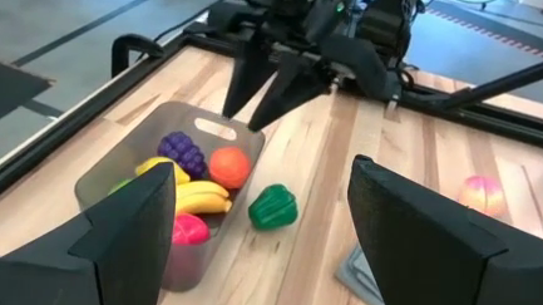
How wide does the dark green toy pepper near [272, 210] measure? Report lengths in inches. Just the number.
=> 2.1
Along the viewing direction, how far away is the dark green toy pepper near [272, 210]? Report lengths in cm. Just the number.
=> 44.6
